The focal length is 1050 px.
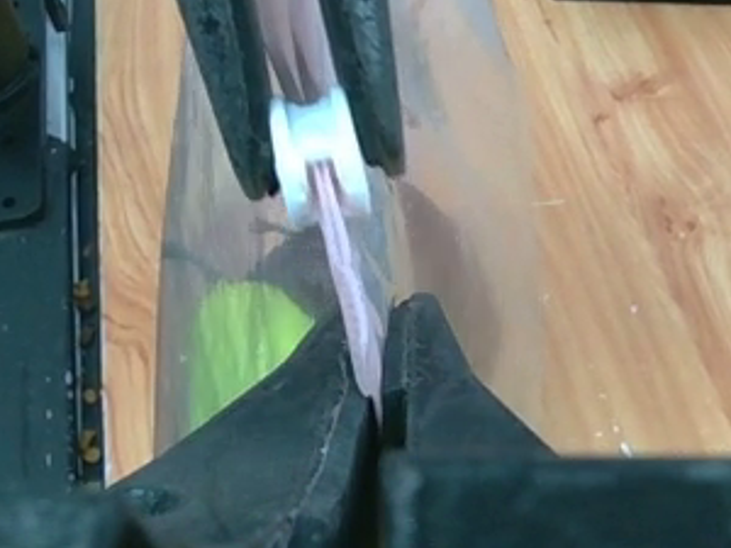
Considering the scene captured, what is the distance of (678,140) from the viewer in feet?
1.738

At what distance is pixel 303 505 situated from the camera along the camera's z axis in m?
0.077

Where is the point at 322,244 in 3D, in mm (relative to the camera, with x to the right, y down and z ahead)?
(-5, -4, 126)

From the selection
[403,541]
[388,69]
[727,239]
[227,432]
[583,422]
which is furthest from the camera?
[727,239]

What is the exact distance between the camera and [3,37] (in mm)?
516

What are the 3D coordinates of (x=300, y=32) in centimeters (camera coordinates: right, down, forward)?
(-0.7, -2.7, 11.8)

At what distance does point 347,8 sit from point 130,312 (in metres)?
0.386

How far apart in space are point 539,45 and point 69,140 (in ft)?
0.842

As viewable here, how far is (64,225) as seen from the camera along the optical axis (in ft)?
1.660

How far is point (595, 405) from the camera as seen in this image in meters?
0.448

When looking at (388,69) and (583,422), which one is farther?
(583,422)

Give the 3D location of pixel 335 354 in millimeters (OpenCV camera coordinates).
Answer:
(-3, 8, 115)

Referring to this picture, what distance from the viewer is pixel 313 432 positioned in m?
0.094

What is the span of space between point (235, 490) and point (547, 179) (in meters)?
0.453

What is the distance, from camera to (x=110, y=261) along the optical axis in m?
0.495

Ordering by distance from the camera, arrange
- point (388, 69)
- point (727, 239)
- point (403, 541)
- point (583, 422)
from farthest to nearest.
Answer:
point (727, 239), point (583, 422), point (388, 69), point (403, 541)

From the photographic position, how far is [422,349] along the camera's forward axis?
0.116m

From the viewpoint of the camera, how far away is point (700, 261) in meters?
0.487

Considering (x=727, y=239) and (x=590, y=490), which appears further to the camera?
(x=727, y=239)

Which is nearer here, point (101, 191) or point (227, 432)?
point (227, 432)

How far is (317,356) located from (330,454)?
0.083 ft

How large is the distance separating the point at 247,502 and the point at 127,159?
47.1 cm

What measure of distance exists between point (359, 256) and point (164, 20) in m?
0.503
